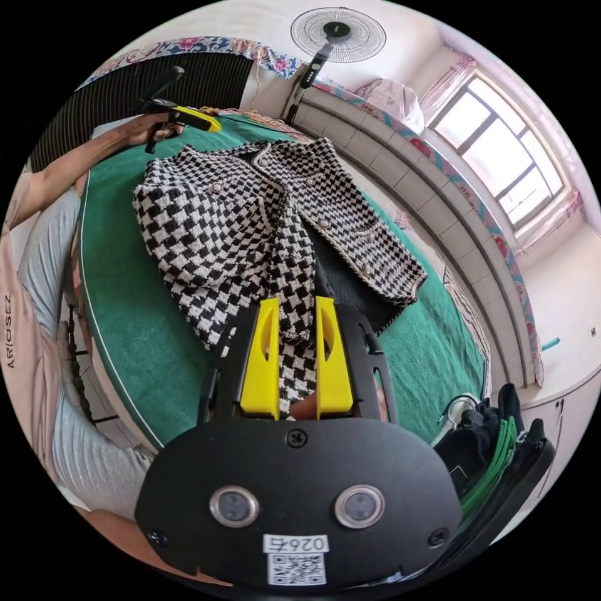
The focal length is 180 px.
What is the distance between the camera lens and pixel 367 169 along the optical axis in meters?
0.91

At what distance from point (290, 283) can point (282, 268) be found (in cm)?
2.3

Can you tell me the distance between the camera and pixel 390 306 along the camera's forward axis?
0.969 ft

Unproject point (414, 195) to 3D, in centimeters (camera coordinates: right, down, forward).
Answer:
(75.5, -71.8, 85.4)

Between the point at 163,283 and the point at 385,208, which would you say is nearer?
the point at 163,283

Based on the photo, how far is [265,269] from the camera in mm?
238

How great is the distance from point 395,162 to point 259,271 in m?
1.21

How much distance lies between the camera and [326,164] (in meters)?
0.36

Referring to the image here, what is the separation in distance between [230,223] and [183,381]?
0.738 ft

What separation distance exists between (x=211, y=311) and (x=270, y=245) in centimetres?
12.1

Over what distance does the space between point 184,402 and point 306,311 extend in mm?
178

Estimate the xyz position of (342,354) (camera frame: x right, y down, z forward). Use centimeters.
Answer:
(2.1, 2.3, 7.9)

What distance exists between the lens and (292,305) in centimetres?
21.3

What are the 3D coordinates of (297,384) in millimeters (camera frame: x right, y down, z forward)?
(-1, 90, 191)

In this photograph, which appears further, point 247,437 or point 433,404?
point 433,404

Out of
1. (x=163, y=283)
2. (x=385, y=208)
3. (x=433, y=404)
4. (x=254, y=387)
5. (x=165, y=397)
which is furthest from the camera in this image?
(x=385, y=208)

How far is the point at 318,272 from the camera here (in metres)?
0.23

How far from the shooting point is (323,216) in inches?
12.71

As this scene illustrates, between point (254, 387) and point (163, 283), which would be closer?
point (254, 387)

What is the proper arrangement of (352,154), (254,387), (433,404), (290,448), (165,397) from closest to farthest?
(290,448)
(254,387)
(165,397)
(433,404)
(352,154)

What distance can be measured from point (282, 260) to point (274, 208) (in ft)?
0.41

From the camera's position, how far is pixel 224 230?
23.1cm

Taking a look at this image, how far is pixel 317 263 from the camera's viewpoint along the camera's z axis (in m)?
0.24
